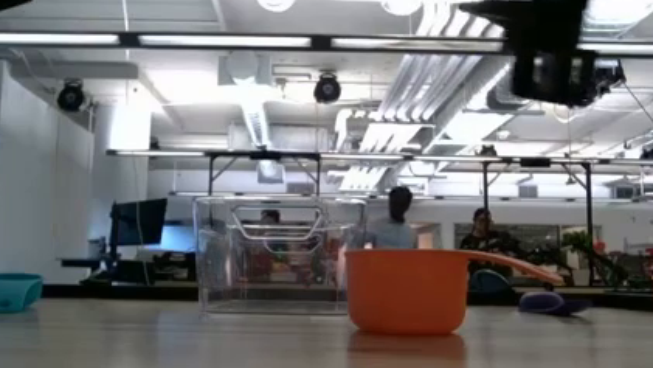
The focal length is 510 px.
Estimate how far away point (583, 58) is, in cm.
31.2
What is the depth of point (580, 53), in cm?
32.9
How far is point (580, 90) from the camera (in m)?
0.319
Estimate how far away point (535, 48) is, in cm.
32.9
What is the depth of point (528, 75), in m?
0.369
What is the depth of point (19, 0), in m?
0.252
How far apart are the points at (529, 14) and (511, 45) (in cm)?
5.2
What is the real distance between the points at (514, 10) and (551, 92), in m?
0.077
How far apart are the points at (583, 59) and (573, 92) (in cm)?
2.0
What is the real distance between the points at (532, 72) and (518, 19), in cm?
8.0
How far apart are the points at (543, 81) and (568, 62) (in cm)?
1.8
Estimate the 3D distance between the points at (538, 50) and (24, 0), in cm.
30.2
